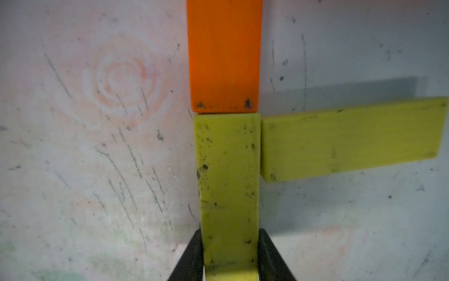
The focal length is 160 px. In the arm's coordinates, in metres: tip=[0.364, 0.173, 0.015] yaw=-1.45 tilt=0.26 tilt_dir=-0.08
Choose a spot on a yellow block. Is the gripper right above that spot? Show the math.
Yellow block: at (234, 245)
Spot straight below the gripper: (227, 235)
Offset right in the image ≈ 0.003 m
Offset up in the image ≈ 0.008 m (measured parallel to the ground, though from here the point appears below the landing spot)
Image right, in the arm's axes = (cos(yaw), sin(yaw)) = (cos(-1.45), sin(-1.45)) = (0.121, -0.993)
Image up, in the arm's axes = (-sin(yaw), cos(yaw)) = (0.993, 0.121)
Move = offset right * image right + offset up * image up = 0.003 * (0.121, -0.993) + 0.008 * (0.993, 0.121) = (0.008, -0.002) m
New position = tip + move = (0.364, 0.173) + (0.008, -0.002) = (0.372, 0.171) m
Distance to move = sqrt(0.008^2 + (-0.002)^2) = 0.008 m
Lined up (within 0.02 m)? 0.008 < 0.02, so yes
